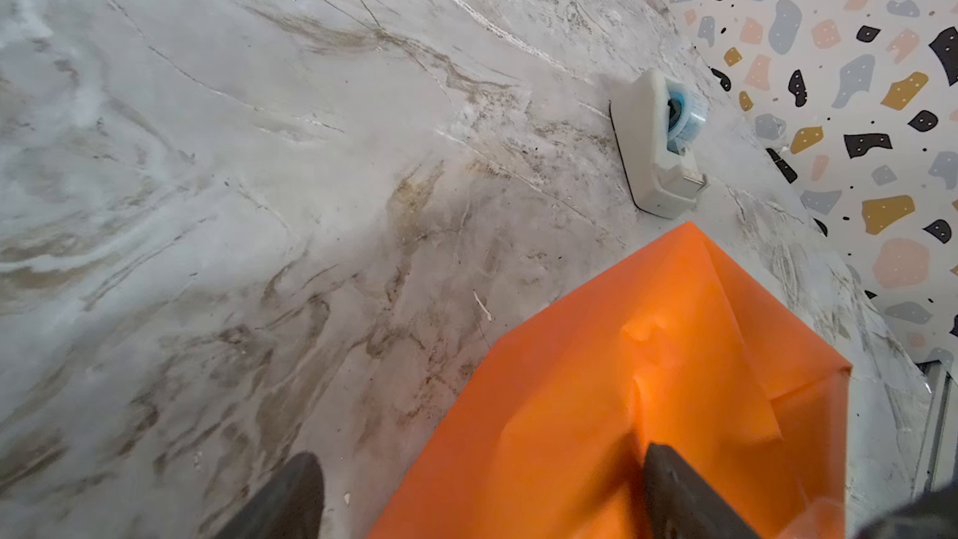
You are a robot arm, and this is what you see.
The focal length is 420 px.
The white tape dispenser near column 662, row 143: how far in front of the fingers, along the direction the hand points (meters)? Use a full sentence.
Ignoring sideways offset, the white tape dispenser near column 662, row 143 is ahead of the fingertips along the gripper's pointing direction by 0.279 m.
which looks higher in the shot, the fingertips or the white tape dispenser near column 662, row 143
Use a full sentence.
In the shot, the white tape dispenser near column 662, row 143 appears higher than the fingertips.
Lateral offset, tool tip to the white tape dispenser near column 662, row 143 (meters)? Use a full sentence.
The horizontal offset in the image from the tool tip to the white tape dispenser near column 662, row 143 is 0.148 m right.
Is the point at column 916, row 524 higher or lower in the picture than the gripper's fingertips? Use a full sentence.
The point at column 916, row 524 is lower in the picture.
